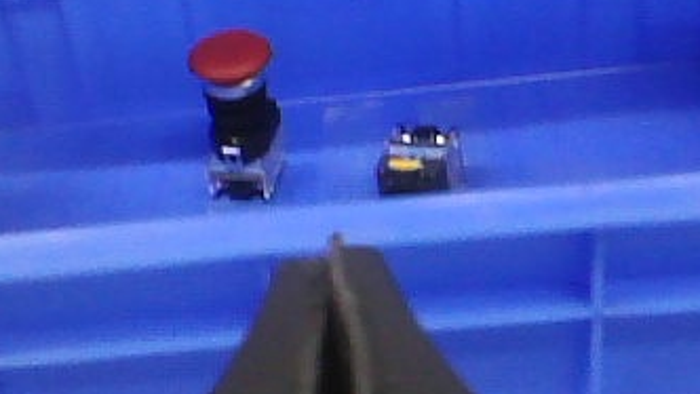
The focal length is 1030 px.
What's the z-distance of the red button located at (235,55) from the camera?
45.1cm.
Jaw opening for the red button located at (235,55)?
3.6cm.
